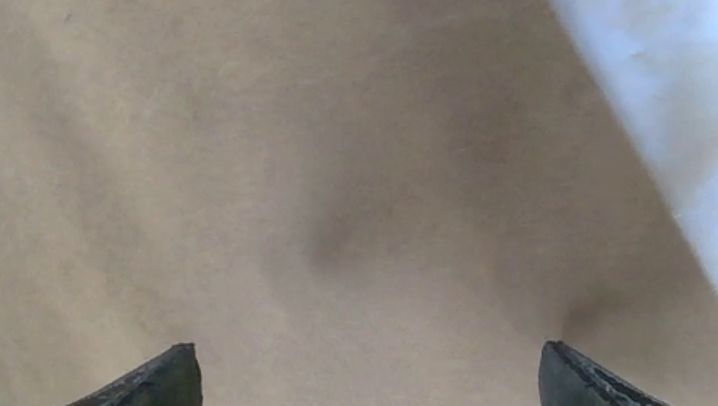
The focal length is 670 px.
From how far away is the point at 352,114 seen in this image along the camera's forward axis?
6.00 inches

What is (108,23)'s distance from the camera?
0.169m

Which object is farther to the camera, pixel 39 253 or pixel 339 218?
pixel 39 253

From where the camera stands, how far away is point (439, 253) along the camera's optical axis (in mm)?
155

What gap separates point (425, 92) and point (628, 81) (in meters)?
0.041

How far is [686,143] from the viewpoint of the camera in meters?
0.128

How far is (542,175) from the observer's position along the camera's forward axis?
141mm

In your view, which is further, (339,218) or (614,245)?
(339,218)

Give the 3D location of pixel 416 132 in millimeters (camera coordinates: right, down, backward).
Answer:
(13, -15, -148)

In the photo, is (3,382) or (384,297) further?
(3,382)

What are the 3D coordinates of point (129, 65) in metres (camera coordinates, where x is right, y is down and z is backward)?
(-0.057, -0.034, -0.171)

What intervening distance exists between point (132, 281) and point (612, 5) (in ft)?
0.478

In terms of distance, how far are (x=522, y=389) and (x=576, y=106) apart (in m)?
0.070

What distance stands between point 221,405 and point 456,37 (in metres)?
0.128

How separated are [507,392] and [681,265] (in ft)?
0.172

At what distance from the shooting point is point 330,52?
0.492 feet

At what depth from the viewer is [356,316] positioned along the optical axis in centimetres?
16.9

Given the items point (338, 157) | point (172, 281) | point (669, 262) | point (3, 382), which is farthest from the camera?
point (3, 382)

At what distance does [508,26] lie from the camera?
5.28 inches

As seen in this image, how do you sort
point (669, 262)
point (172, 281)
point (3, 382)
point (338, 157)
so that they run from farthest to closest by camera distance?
1. point (3, 382)
2. point (172, 281)
3. point (338, 157)
4. point (669, 262)

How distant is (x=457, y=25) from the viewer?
13.8 cm

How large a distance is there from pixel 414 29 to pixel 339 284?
0.065 meters

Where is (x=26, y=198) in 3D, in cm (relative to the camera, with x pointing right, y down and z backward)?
(-9.8, -0.1, -20.0)
